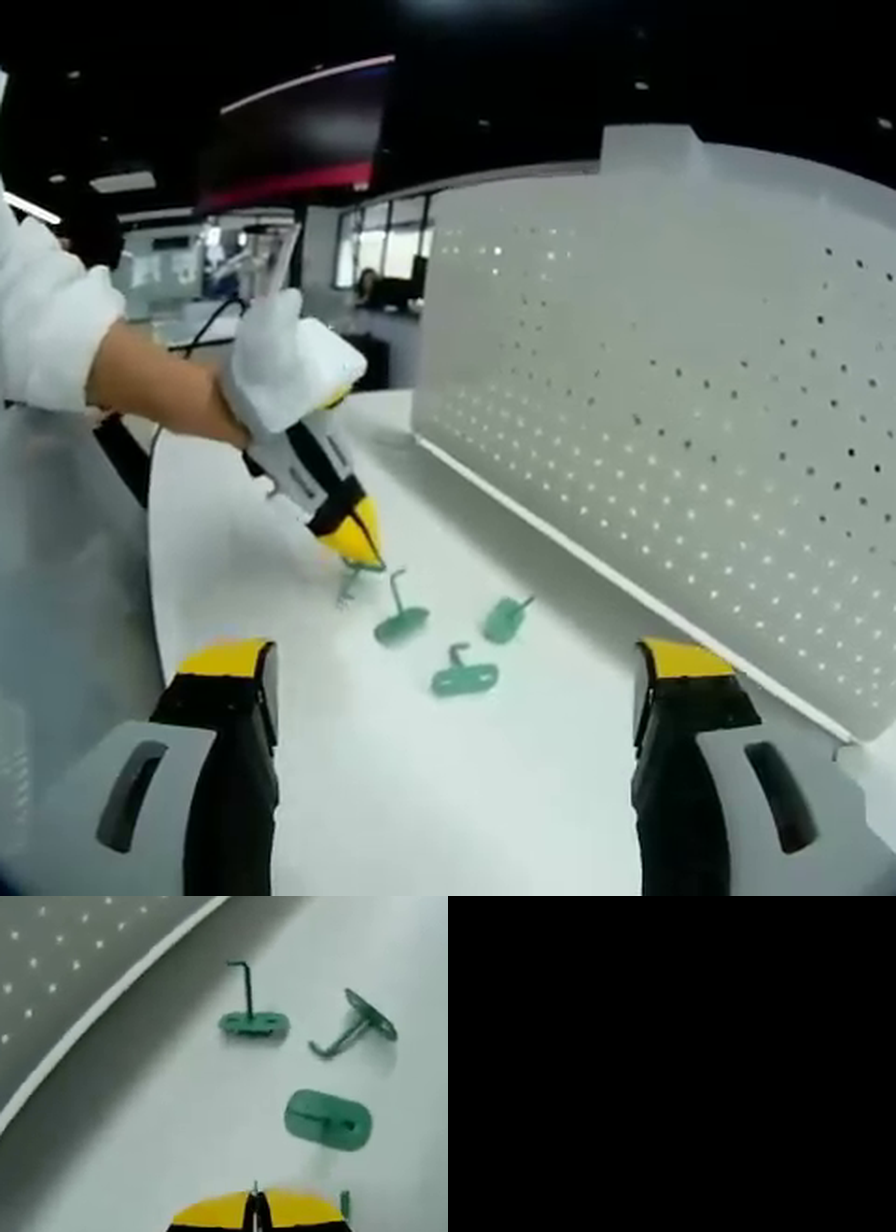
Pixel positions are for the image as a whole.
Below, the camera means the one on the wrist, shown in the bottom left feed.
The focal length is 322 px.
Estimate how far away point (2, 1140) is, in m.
0.19
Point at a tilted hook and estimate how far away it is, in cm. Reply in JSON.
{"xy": [355, 1025], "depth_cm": 19.3}
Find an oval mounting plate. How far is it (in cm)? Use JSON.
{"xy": [329, 1119], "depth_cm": 15.5}
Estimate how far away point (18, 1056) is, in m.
0.19
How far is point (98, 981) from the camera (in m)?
0.24
